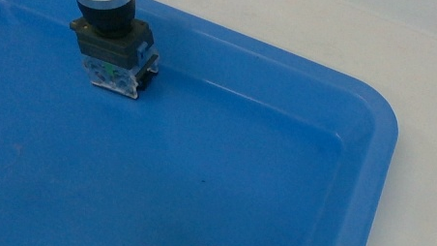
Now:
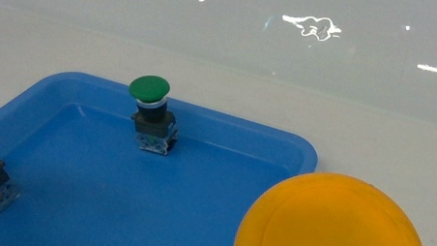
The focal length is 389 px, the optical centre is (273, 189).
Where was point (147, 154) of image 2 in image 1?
[104, 95]
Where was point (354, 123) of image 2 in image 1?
out of view
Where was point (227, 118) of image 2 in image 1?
[244, 41]
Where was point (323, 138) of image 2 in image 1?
[394, 87]
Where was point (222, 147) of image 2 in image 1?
[232, 92]
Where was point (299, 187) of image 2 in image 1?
moved
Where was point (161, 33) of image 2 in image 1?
out of view
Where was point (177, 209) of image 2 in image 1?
[146, 202]
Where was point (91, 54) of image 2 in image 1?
out of view
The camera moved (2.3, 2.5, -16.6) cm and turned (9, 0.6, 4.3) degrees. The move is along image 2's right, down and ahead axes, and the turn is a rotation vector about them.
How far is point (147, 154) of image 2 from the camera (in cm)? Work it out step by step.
Match in image 1: (104, 95)
Lens distortion: small
Without the rotation = (104, 95) rotated by (-9, -0.6, -4.3) degrees = (99, 170)
Shift in x = 99 − 147 = -48 px
Pixels from centre = 99 − 273 = -174 px
Depth = (focal length × move right − pixels from centre × move ahead) / shift = (389 × 2.3 − (-174) × (-16.6)) / (-48) = (894.7 − 2888.4) / (-48) = -1993.7 / (-48) = 41.5 cm
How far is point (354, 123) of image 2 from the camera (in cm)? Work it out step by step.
Match in image 1: out of view, so can't triangulate
Depth ≈ 49.4 cm
